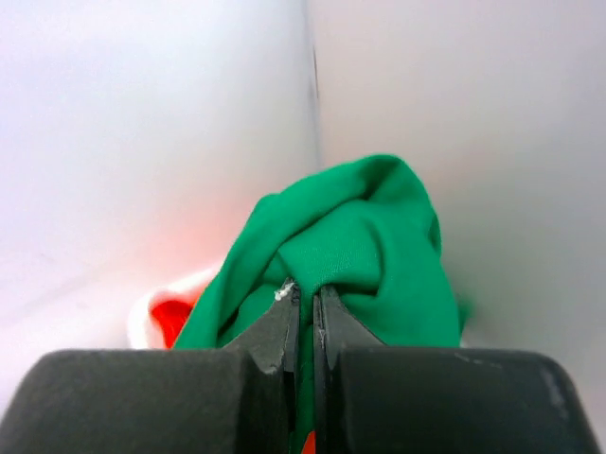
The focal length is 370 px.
Prompt: closest to cam between the spot at x=469, y=340 and the green shirt at x=350, y=236?
Response: green shirt at x=350, y=236

Prompt: closest to cam between the spot at x=162, y=235 and the spot at x=177, y=109?
Response: spot at x=177, y=109

Prompt: closest to cam between the spot at x=176, y=312 and the spot at x=33, y=296?
Response: spot at x=33, y=296

Prompt: How far does the camera sit from the spot at x=15, y=315? Measure in inches.
Response: 13.4

Prompt: From the camera, how far is the spot at x=95, y=290? Measure in inches.
Response: 14.7

Prompt: Find the distance between the spot at x=469, y=340 and the green shirt at x=350, y=236. Measure in inches.
Response: 12.3

